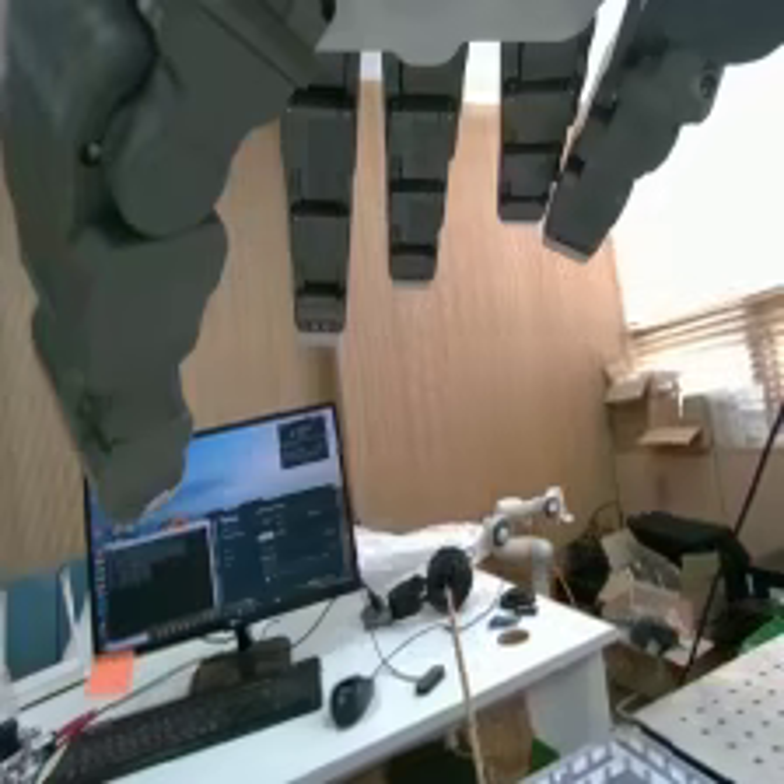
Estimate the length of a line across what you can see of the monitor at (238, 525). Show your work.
True span ≈ 53.4 cm
Edges: (90, 560), (346, 500)
Span in pixels = √((346 - 90)² + (560 - 500)²) = 263 px
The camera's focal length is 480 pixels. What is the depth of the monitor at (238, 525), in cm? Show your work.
Distance from the camera = focal length · true span / span in pixels = 480 · 53.4 / 263 = 97.5 cm
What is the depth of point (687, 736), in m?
0.486
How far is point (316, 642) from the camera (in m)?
1.089
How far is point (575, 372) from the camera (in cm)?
340.4
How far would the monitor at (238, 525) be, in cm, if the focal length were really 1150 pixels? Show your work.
Distance from the camera = focal length · true span / span in pixels = 1150 · 53.4 / 263 = 233.5 cm
